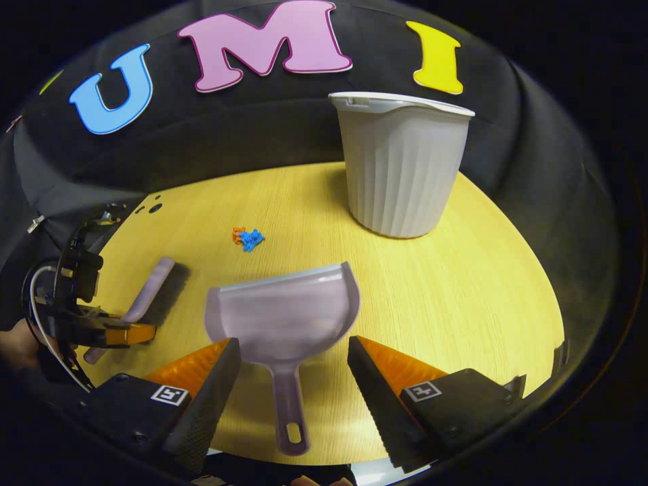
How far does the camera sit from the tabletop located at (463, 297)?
About 260mm.

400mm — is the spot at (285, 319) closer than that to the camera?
yes

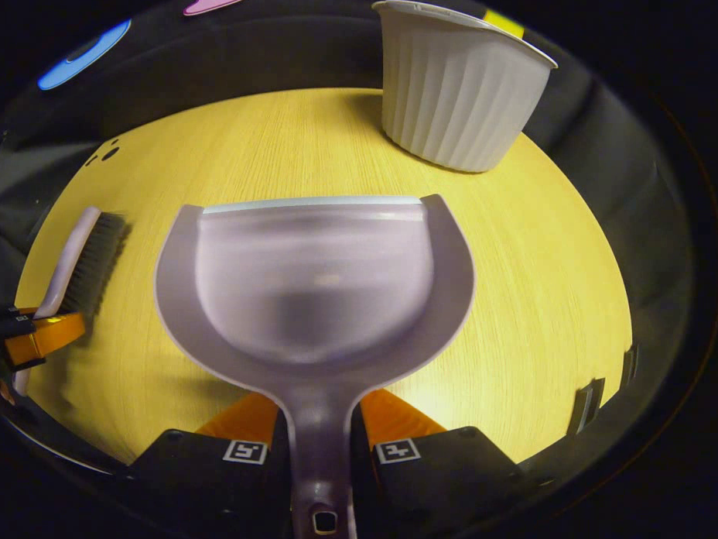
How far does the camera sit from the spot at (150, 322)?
About 158mm.

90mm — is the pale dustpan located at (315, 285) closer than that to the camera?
no

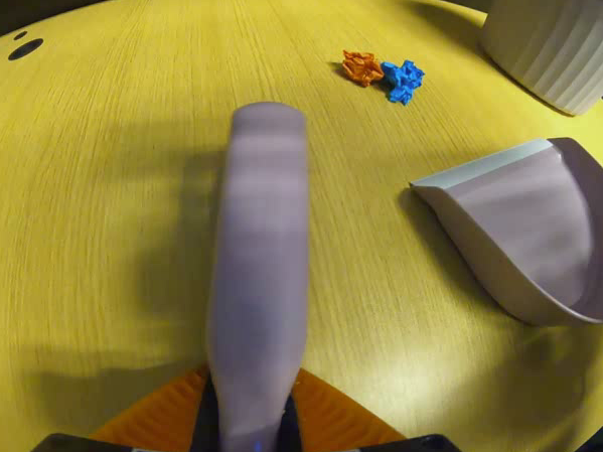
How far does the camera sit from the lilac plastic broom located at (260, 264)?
About 112mm.

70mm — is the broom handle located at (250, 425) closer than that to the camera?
no

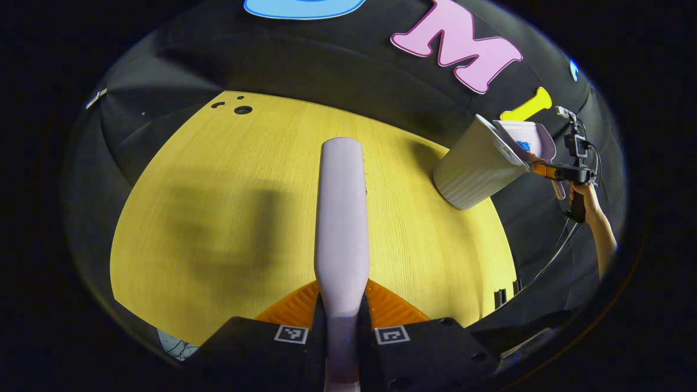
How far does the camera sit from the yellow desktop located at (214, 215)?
About 245mm.

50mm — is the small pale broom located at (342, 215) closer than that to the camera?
no

